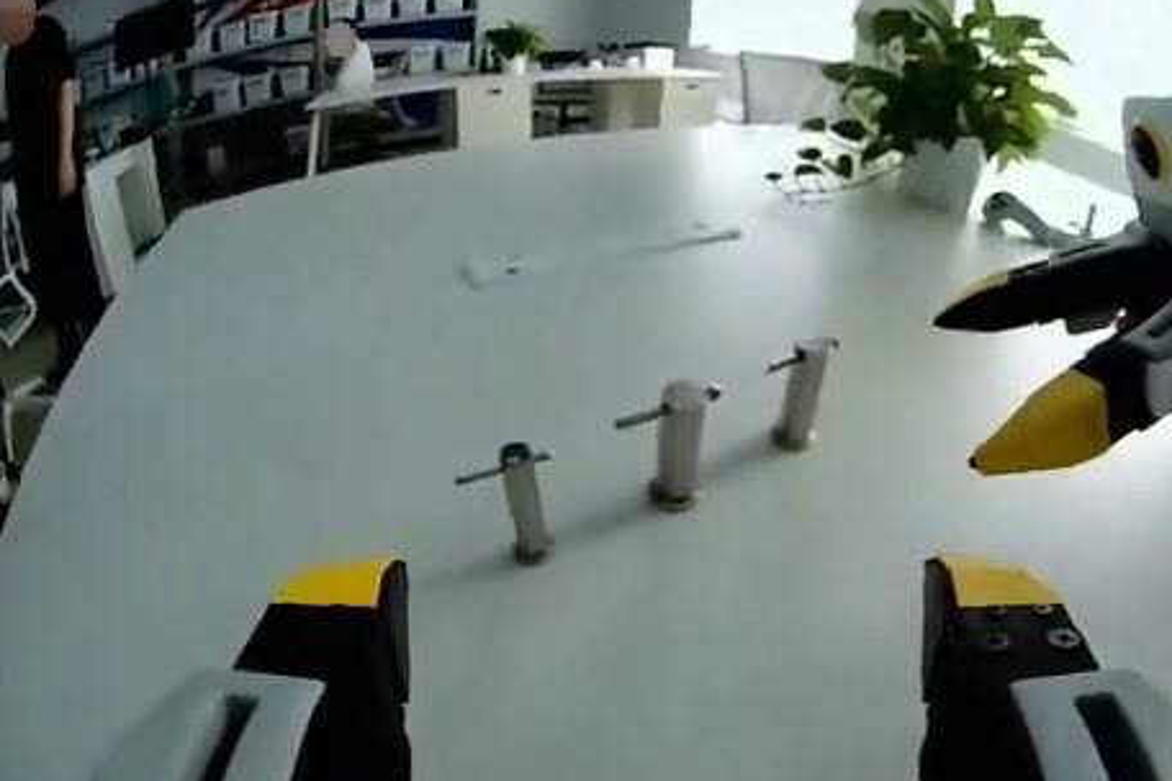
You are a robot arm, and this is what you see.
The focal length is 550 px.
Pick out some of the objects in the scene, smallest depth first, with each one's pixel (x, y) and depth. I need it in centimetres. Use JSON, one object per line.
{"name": "white chair", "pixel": [777, 88], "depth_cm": 162.7}
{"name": "white office desk", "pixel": [474, 109], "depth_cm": 264.7}
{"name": "green potted plant", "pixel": [515, 44], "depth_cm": 294.1}
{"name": "white storage bin", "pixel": [296, 21], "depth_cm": 360.0}
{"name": "white storage bin", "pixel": [415, 60], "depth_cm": 431.0}
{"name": "white storage bin", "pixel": [453, 57], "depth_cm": 446.4}

